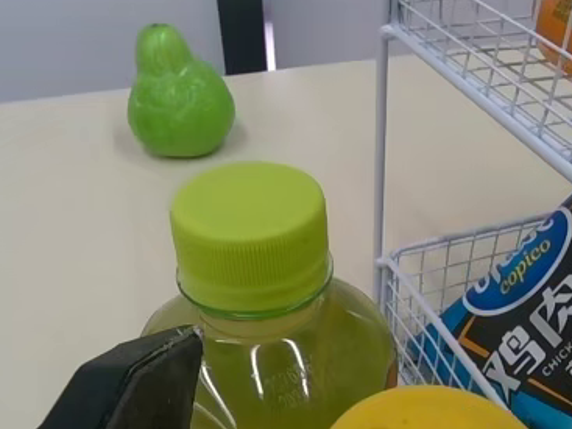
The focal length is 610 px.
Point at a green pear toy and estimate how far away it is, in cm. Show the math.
Location: (180, 113)
Opposite edges: (175, 156), (189, 49)
Apparent size = √((189 - 175)² + (156 - 49)²) = 108 px
Real size ≈ 7.5 cm
Depth = focal length × real size / apparent size = 610 × 7.5 / 108 = 42.4 cm
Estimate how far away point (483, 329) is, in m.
0.23
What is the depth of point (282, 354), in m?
0.12
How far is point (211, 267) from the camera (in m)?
0.11
